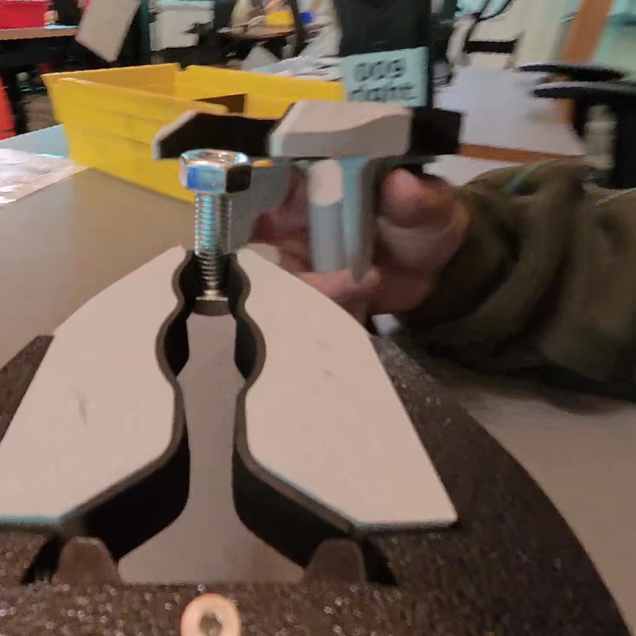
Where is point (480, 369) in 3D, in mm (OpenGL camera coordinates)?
(86, -27, -303)

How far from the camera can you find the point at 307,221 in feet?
0.778

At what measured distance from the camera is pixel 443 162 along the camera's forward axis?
677 millimetres

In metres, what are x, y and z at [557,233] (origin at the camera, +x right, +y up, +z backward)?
(0.111, 0.043, -0.265)

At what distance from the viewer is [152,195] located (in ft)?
1.592

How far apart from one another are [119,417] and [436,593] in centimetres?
4.8

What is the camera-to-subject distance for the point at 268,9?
14.940 feet

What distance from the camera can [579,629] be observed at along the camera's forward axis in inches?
2.42

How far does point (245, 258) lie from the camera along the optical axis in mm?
117

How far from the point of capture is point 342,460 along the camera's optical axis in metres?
0.074

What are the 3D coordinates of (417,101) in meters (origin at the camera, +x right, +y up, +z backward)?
(0.046, 0.109, -0.252)

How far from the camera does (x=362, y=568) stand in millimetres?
61

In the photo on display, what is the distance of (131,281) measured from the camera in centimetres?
10.3

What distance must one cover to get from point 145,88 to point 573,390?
1.999ft

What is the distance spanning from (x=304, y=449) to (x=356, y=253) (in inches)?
4.13
